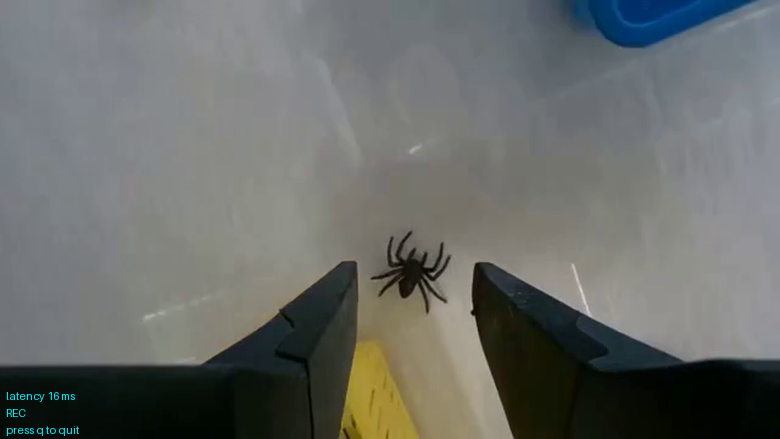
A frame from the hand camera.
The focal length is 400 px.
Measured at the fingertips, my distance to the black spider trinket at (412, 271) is 5 cm.
